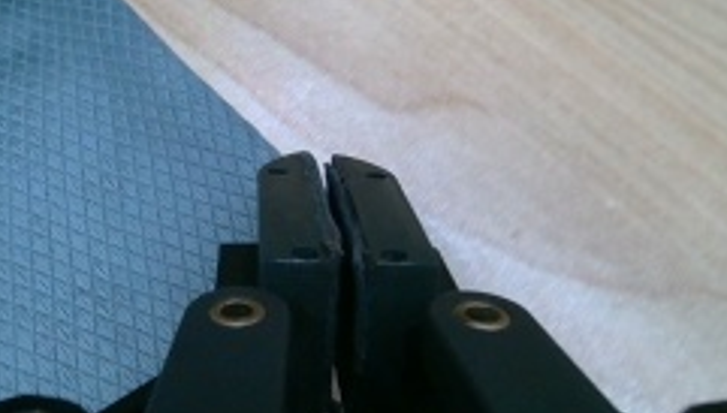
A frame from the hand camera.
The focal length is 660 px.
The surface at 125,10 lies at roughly 130 millimeters from the camera.
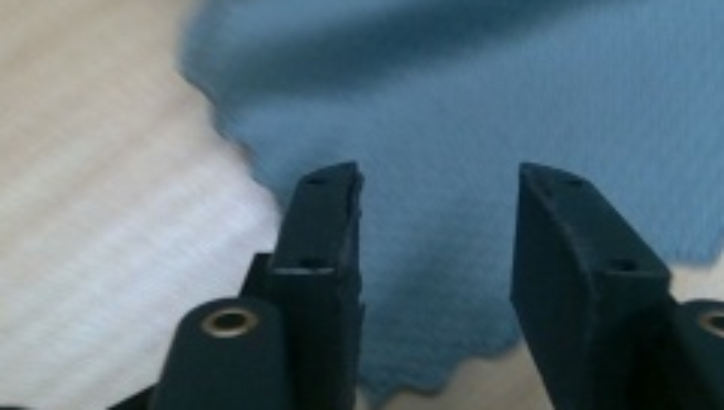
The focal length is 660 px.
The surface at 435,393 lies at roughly 117 millimeters from the camera.
